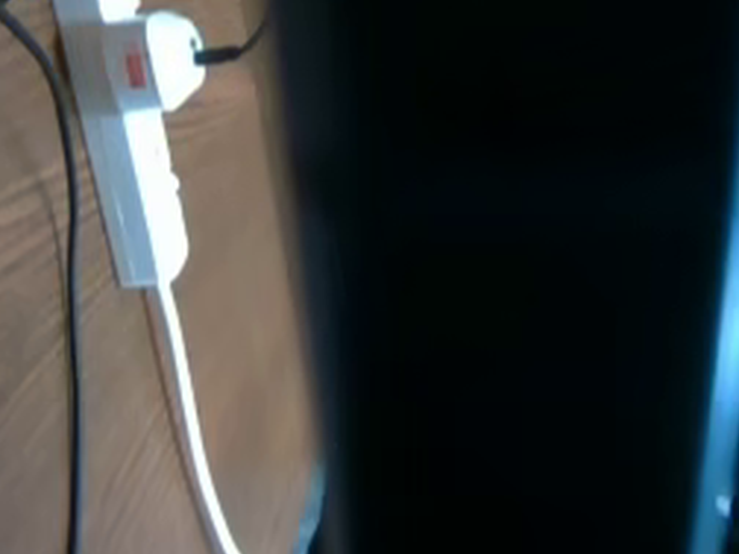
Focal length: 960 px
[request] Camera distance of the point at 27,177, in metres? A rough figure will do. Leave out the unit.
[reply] 0.47
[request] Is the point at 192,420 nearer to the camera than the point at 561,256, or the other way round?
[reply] point at 561,256
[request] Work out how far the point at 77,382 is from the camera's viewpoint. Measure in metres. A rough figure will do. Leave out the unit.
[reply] 0.50
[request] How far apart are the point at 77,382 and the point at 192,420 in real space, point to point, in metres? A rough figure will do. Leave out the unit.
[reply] 0.14
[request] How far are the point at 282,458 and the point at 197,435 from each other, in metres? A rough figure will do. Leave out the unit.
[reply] 0.26
